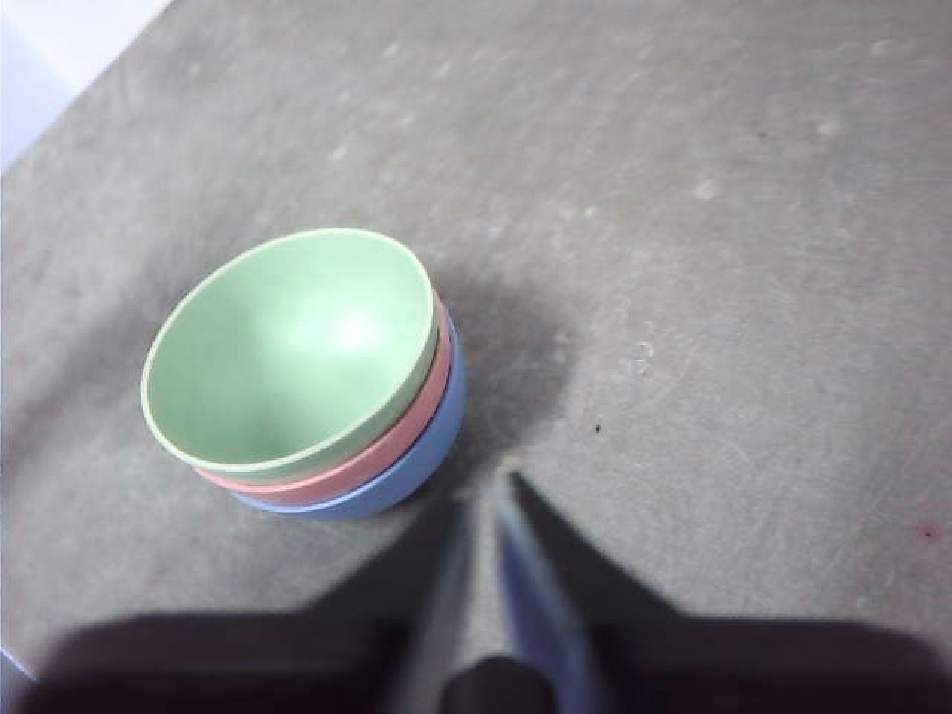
How far must I translate sideways so my jaws align with the red bowl at <390, 448>?
A) 45 millimetres to the left
B) 45 millimetres to the right
A) 45 millimetres to the left
What's the camera depth reading for the red bowl at <390, 448>?
A) 195 millimetres
B) 123 millimetres
C) 310 millimetres
C) 310 millimetres
Do you know how far the fingertips are from the green bowl at <286, 342>?
A) 1263 millimetres
B) 299 millimetres
C) 2596 millimetres
D) 615 millimetres
B) 299 millimetres
